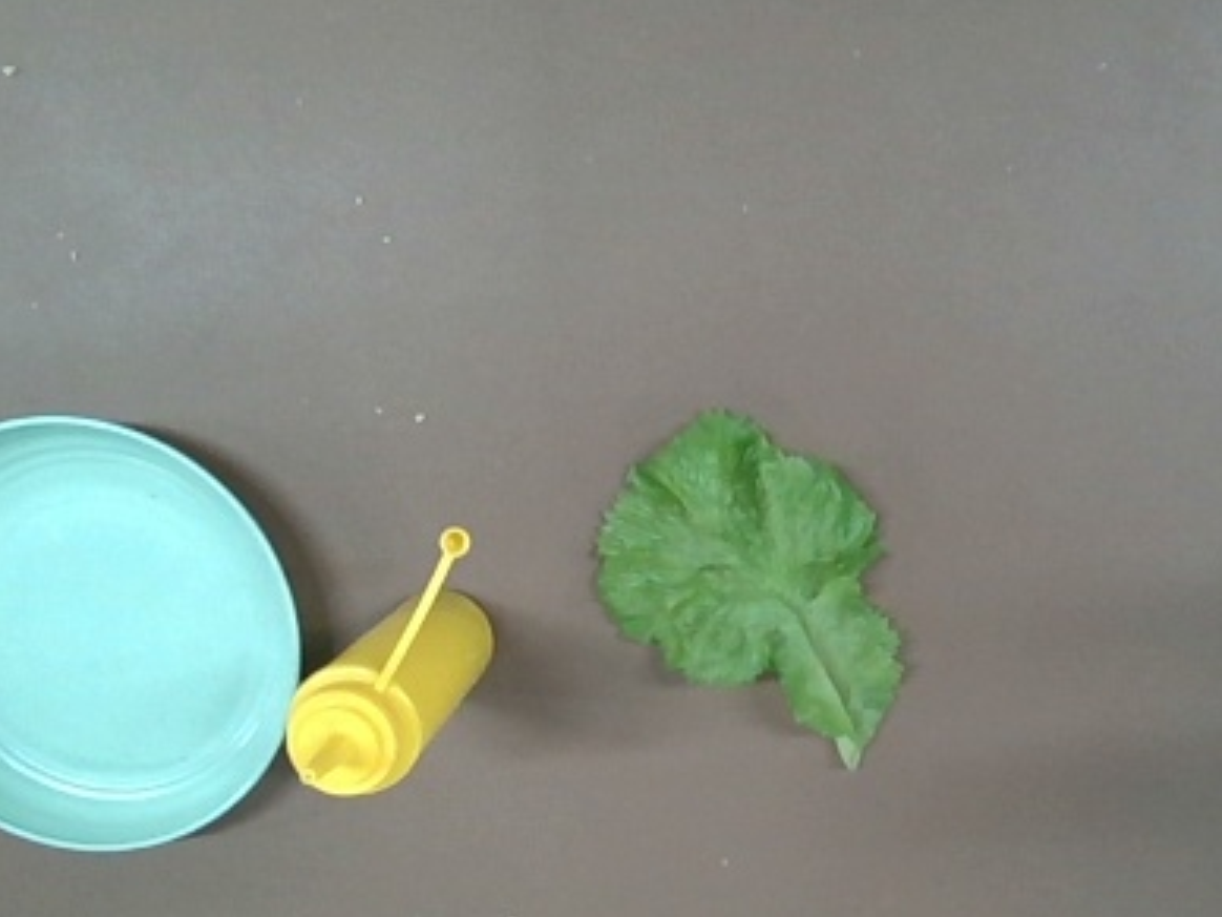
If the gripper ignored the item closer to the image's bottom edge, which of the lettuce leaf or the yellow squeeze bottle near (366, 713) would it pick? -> the lettuce leaf
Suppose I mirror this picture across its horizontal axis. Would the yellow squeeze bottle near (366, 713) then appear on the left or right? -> left
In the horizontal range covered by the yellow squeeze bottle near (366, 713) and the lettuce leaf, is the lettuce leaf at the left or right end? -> right
